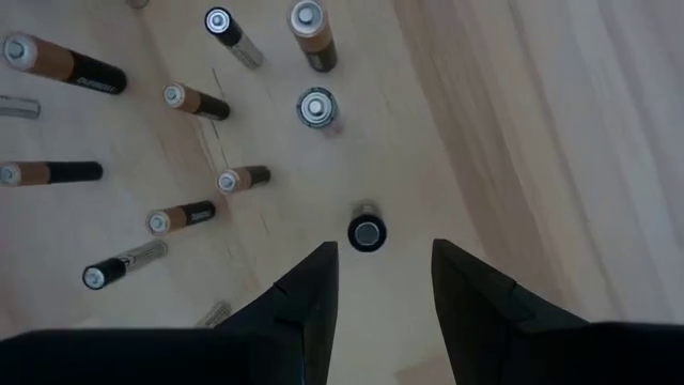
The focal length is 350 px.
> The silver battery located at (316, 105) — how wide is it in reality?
15 mm
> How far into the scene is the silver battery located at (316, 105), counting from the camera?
119 mm
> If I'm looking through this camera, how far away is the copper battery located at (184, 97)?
128 mm
